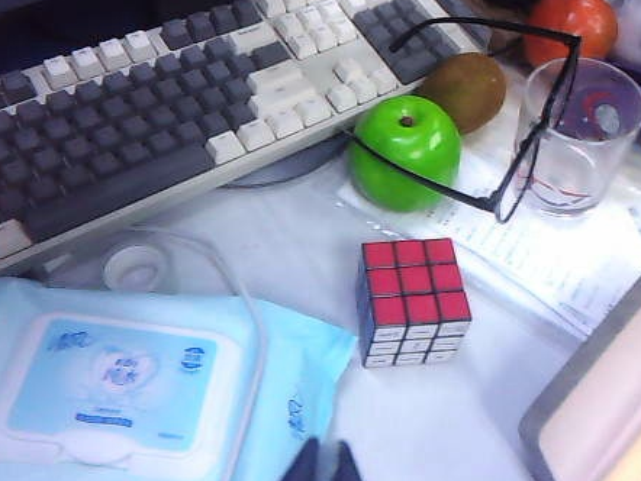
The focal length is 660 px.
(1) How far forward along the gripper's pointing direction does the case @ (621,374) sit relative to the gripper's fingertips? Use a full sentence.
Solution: In the pointing direction, the distance still to close between the jaws and the case @ (621,374) is 23.9 centimetres.
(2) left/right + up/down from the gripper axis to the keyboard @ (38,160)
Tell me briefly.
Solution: You'd move 21.5 centimetres left and 10.7 centimetres down.
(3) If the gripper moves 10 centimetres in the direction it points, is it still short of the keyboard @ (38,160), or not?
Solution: yes
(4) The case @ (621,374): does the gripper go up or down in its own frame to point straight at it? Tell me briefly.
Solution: You'd move down.
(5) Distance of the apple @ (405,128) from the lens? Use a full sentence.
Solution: In camera coordinates, the apple @ (405,128) has a depth of 44.1 centimetres.
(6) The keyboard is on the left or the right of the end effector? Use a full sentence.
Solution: From the hand's current position, the keyboard is to the left.
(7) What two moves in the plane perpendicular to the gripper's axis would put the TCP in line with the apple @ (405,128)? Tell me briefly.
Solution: Go 1.5 centimetres right and 10.0 centimetres down.
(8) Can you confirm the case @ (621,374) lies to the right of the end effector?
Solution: yes
